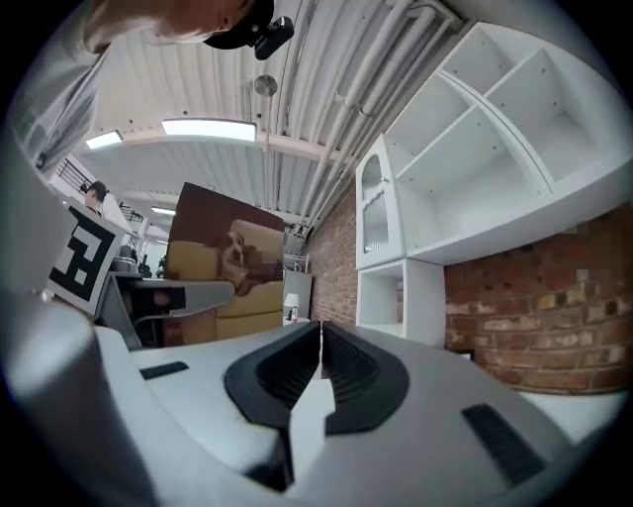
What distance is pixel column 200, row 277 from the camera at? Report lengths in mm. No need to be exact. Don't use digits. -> One hundred eighteen millimetres.
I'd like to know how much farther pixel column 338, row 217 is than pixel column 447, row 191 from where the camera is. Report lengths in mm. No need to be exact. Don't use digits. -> One thousand five hundred thirty-six millimetres.
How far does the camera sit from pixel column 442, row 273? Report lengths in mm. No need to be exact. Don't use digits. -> Four hundred seventy-six millimetres.
